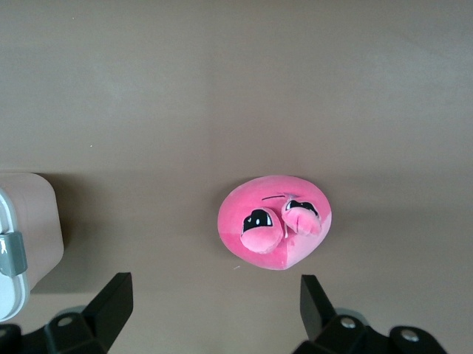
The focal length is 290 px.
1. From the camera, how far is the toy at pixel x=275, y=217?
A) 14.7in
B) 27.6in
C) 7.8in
A
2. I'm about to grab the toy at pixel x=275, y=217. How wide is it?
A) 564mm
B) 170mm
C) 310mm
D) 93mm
B
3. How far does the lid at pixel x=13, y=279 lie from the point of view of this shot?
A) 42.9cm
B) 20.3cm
A
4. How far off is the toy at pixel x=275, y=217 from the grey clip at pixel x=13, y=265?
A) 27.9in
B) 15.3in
B
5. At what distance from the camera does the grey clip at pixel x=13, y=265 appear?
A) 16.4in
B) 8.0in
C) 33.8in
A
